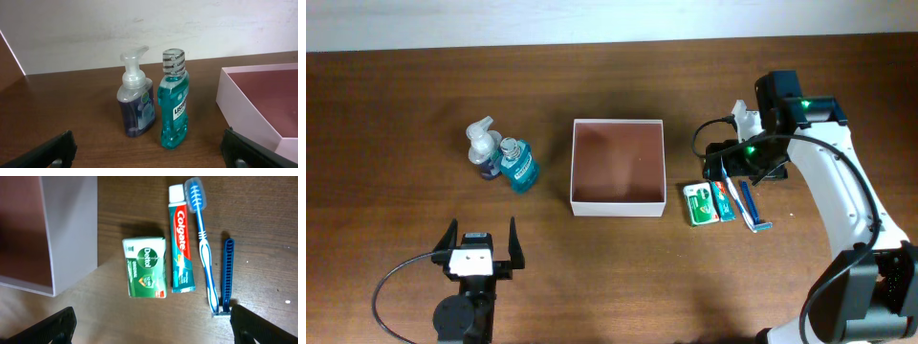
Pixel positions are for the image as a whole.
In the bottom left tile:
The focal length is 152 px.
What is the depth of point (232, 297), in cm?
21.8
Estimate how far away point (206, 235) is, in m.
0.200
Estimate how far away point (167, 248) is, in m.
0.218
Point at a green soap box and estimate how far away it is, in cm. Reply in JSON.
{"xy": [144, 267], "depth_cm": 20.1}
